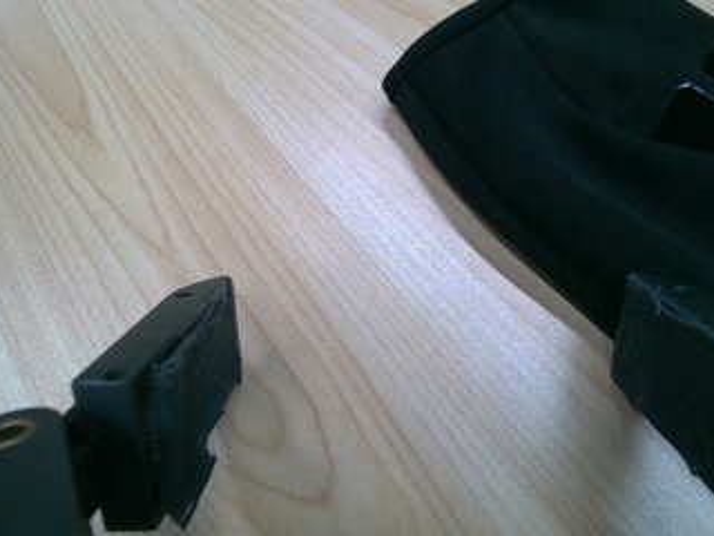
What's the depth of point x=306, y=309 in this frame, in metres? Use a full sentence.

Along the camera's viewing axis, point x=306, y=309 is 0.110 m out.

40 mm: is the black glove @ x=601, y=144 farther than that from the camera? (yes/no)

yes

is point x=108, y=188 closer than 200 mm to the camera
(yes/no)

yes

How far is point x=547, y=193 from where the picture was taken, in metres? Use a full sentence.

The distance between the lens and point x=547, y=193 is 0.101 m.

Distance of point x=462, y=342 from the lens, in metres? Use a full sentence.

The depth of point x=462, y=342 is 0.104 m.

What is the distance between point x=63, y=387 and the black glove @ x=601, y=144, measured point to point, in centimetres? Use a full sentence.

Measured in 3D, the distance from point x=63, y=387 to the black glove @ x=601, y=144 is 12.3 cm.

